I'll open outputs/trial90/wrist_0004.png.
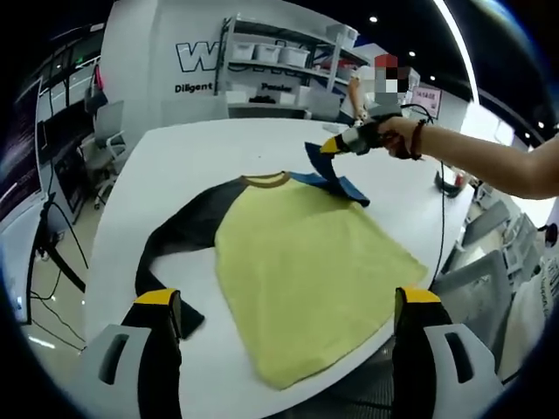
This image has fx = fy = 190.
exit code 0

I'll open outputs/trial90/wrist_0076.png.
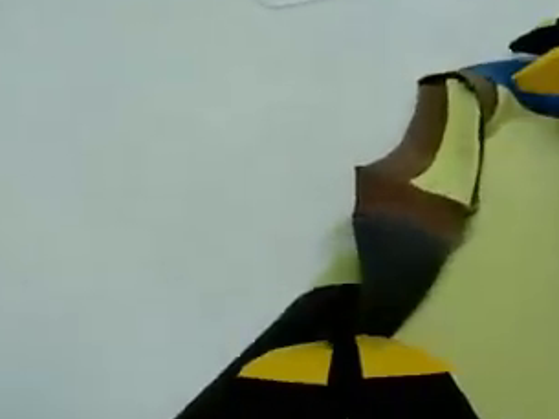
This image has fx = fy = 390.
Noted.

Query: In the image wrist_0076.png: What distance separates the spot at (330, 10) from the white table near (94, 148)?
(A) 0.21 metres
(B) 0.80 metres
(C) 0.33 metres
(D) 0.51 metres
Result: (A) 0.21 metres
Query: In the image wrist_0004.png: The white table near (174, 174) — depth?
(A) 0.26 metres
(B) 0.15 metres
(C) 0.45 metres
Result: (C) 0.45 metres
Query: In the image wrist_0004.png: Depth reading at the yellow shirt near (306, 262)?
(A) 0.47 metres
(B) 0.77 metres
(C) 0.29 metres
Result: (C) 0.29 metres
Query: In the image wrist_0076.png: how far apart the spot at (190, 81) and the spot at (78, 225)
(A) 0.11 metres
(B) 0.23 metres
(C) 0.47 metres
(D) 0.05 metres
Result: (A) 0.11 metres
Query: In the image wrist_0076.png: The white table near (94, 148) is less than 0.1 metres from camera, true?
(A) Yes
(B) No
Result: (B) No
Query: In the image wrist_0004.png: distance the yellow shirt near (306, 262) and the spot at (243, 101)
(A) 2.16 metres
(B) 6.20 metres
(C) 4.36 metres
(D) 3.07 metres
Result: (A) 2.16 metres
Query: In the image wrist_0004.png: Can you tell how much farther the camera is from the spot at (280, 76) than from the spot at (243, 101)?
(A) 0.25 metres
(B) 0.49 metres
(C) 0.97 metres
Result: (B) 0.49 metres
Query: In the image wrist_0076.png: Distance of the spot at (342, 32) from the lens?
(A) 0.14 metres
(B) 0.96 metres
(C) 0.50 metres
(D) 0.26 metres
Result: (D) 0.26 metres
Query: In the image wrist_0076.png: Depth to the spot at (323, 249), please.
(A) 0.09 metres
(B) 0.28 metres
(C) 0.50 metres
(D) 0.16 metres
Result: (D) 0.16 metres
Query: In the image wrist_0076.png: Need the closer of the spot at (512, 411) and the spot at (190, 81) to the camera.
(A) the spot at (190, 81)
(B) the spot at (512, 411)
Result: (B) the spot at (512, 411)
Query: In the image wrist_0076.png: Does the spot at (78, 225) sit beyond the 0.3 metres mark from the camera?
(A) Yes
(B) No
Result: (B) No
